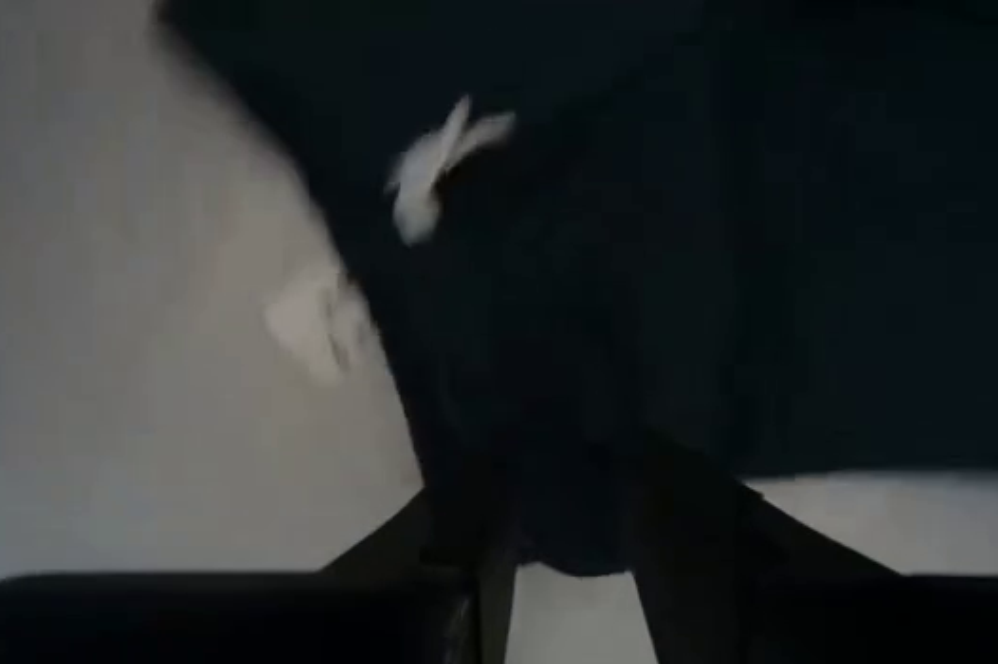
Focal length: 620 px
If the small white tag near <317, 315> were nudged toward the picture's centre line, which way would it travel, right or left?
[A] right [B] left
[A]
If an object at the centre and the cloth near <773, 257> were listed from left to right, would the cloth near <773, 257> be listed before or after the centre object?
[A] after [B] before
[A]
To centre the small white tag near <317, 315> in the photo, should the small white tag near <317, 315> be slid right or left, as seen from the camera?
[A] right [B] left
[A]
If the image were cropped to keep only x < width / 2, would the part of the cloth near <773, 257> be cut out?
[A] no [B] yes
[B]
